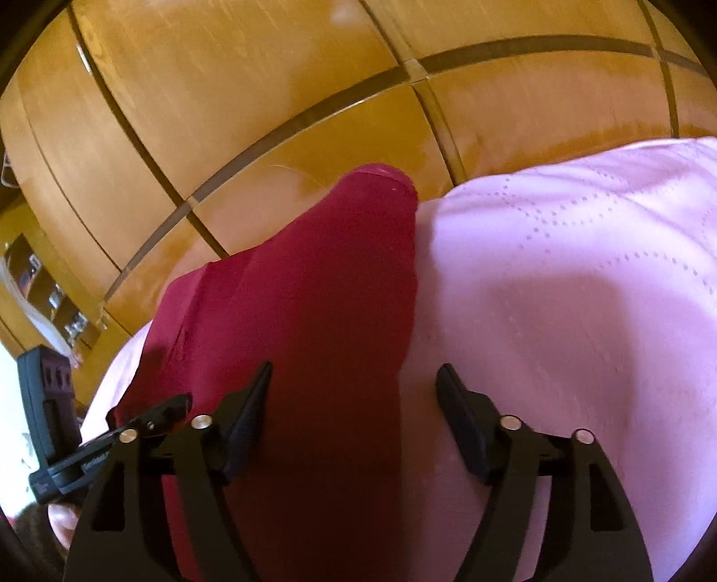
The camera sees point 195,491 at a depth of 1.9 in.
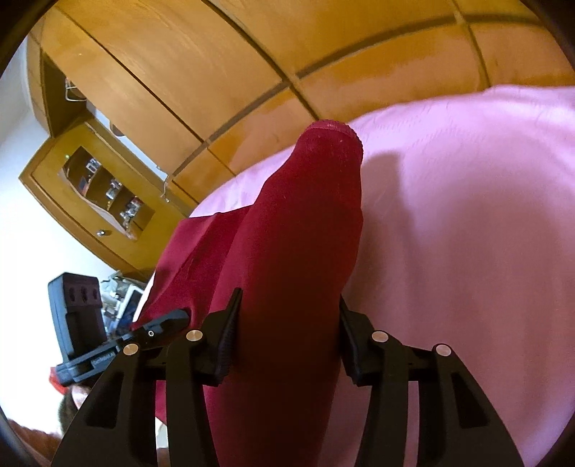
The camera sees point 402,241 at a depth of 6.8 in.
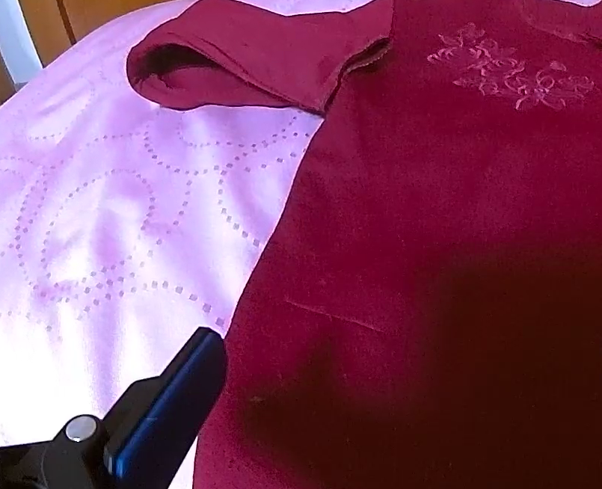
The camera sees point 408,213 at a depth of 9.1 in.
